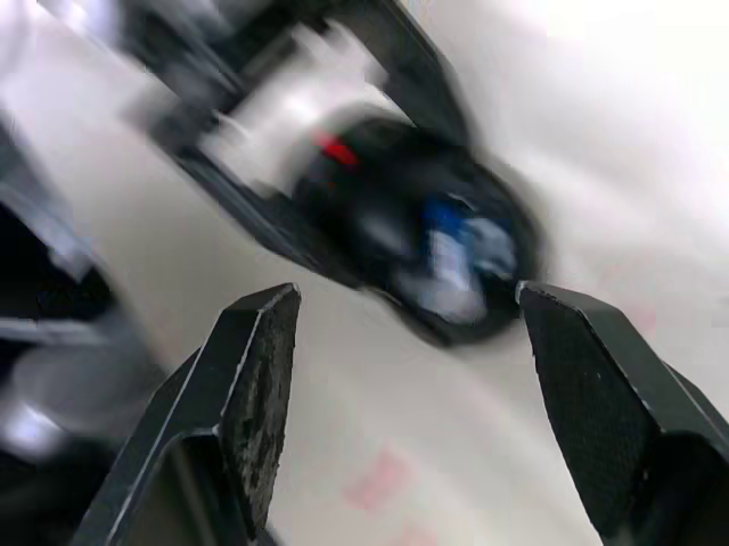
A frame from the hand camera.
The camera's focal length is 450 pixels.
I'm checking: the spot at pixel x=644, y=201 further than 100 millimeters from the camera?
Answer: Yep.
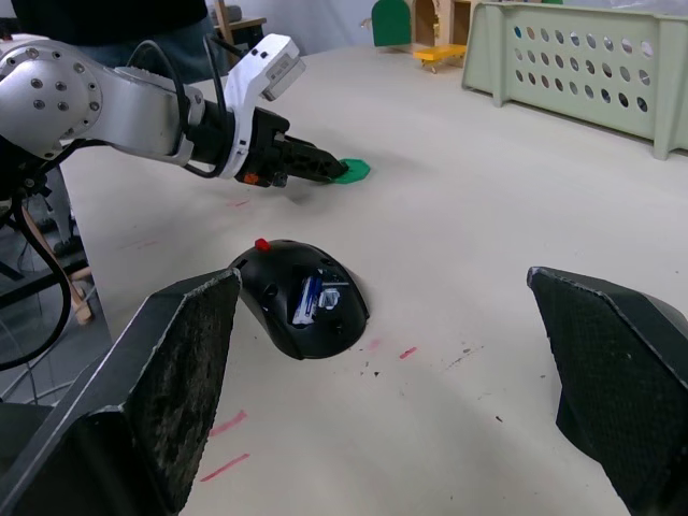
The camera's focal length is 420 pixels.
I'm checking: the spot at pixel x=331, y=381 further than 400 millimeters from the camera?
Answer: Nope.
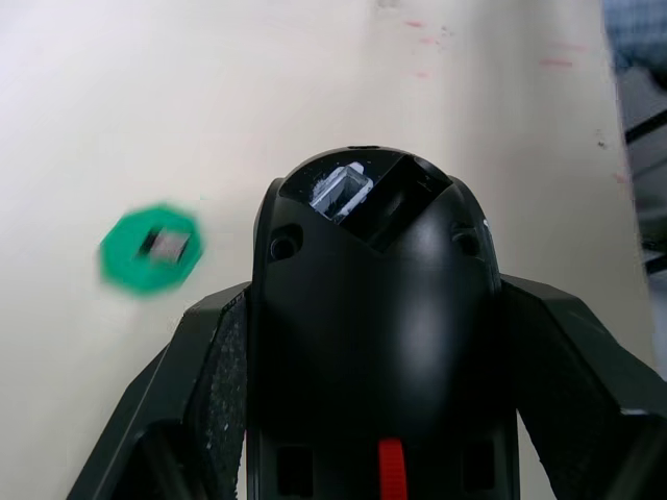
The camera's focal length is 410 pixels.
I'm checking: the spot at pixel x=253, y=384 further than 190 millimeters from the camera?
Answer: Nope.
